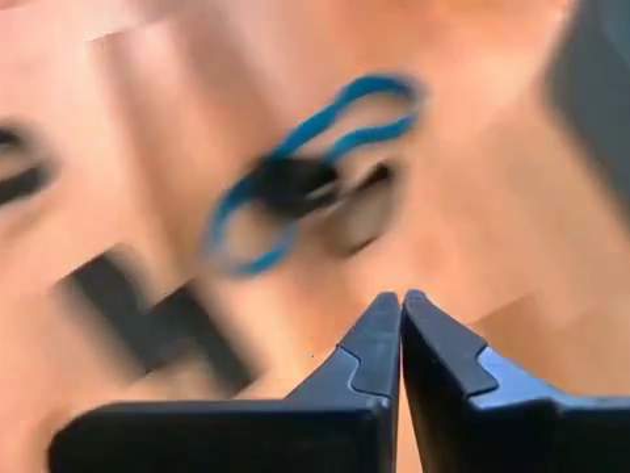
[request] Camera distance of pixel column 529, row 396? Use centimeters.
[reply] 5.4 centimeters
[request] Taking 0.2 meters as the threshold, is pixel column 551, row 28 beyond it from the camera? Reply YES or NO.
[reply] YES
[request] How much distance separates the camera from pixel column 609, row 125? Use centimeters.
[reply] 21.2 centimeters
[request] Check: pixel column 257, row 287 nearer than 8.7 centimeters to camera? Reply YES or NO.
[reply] NO
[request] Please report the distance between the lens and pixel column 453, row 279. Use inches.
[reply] 8.6 inches
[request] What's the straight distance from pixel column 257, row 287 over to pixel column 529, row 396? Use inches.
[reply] 6.8 inches
